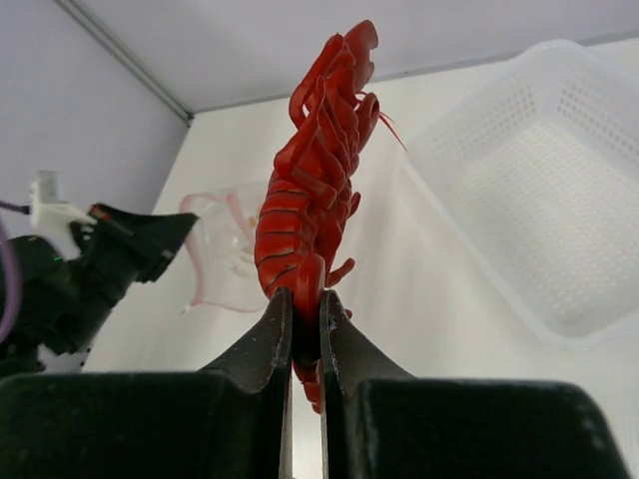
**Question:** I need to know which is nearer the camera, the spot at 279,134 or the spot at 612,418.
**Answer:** the spot at 612,418

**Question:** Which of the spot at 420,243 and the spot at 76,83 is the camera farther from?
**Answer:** the spot at 76,83

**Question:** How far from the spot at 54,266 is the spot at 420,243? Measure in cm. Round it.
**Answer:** around 45 cm

